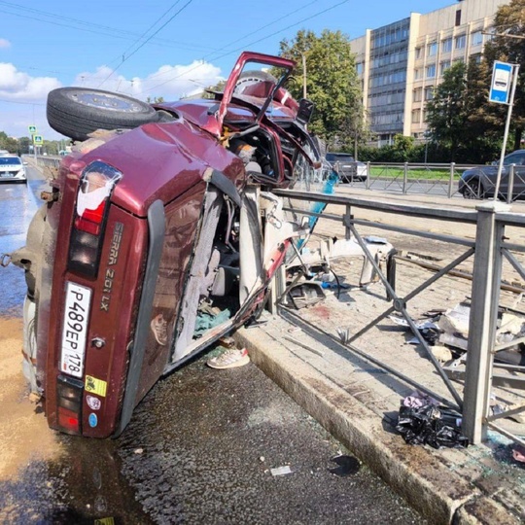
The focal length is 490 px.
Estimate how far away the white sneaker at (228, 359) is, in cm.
411.3
